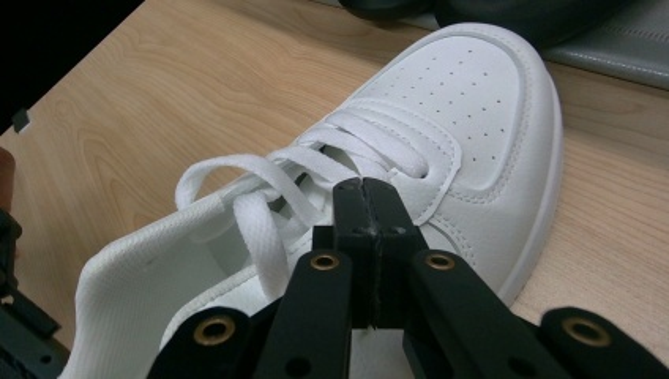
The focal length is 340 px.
So how far is the point at (660, 111) from the point at (79, 123)?
[A] 167.9 centimetres
[B] 25.5 centimetres
[C] 47.8 centimetres
[D] 89.6 centimetres
Answer:
C
So how far is the point at (280, 38) from the point at (463, 108)?
[A] 37.3 centimetres
[B] 12.7 centimetres
[C] 21.8 centimetres
Answer:
C
So how far is the point at (226, 45) from the point at (624, 122)?
[A] 14.6 centimetres
[B] 6.7 centimetres
[C] 3.1 centimetres
[D] 31.7 centimetres
Answer:
D
